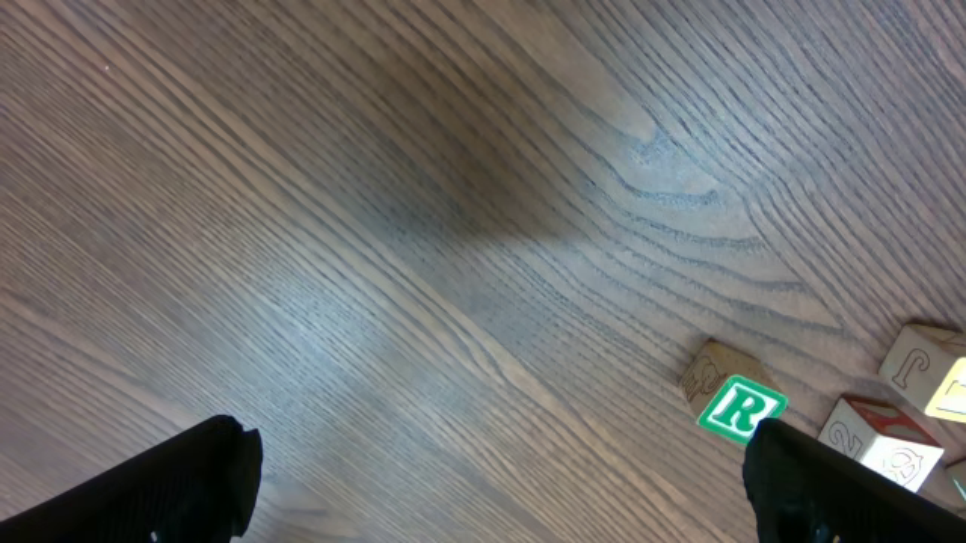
Tell me the along-axis distance from the gripper's tips to the cube at (870, 430).
Options: 10 centimeters | 3 centimeters | 5 centimeters | 1 centimeter

10 centimeters

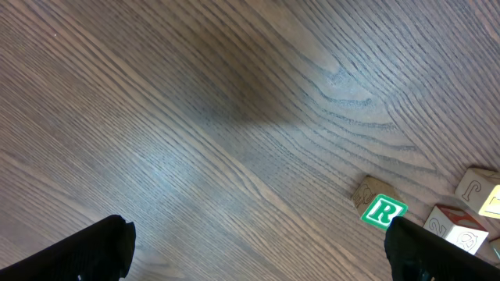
Tell me the along-axis distance from the gripper's tips to the white cube at (478, 188).
Options: 10 centimeters | 22 centimeters

10 centimeters

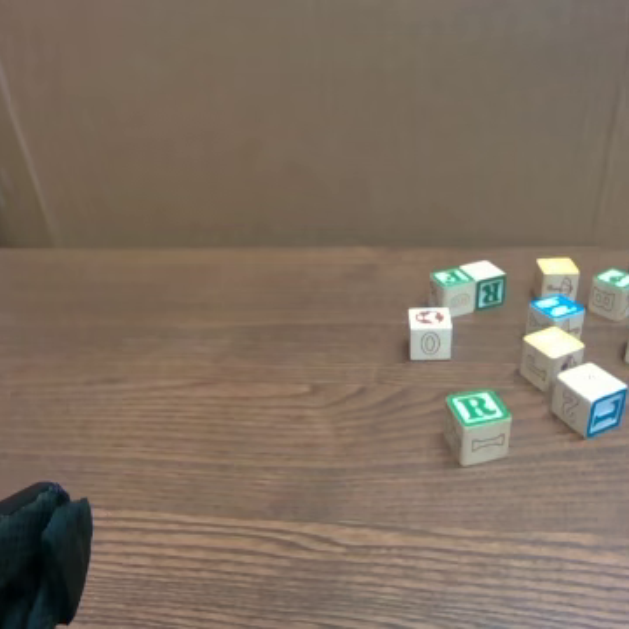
Tell me the along-axis distance from the gripper's tips to the green-bordered cube at (479, 421).
Options: 19 centimeters | 12 centimeters | 30 centimeters

19 centimeters

